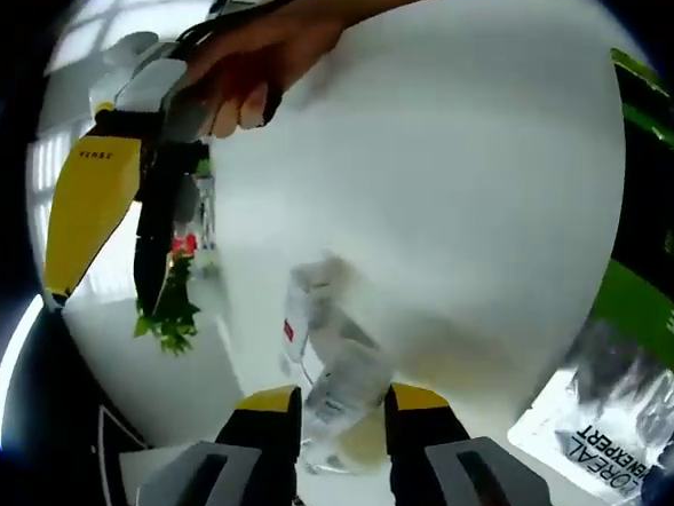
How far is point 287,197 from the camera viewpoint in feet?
0.707

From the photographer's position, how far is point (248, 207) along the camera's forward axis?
332 millimetres

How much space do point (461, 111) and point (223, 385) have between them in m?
3.290

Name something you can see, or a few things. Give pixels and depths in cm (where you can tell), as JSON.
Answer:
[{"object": "silvery sachet", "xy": [601, 418]}, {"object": "small green plant", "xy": [166, 314], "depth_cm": 60.4}, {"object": "green carton", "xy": [648, 321]}, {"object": "broad white tabletop", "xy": [465, 194], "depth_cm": 8.4}]

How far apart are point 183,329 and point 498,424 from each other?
31.03 inches

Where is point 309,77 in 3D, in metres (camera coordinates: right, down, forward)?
(-0.023, -0.147, 0.162)

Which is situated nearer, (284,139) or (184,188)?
(184,188)

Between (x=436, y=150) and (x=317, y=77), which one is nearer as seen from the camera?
(x=436, y=150)

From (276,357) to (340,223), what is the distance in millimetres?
254

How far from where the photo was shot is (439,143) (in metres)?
0.089

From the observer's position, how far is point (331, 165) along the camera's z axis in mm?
154

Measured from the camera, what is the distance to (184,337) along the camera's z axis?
2.355ft

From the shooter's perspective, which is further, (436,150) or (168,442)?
(168,442)

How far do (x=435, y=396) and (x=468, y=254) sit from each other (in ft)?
0.194

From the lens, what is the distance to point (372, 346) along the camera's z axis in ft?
0.462

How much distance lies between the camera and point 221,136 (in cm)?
14.4

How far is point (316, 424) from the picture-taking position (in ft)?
0.350

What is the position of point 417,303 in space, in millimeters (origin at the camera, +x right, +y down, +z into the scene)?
(38, 24, 110)
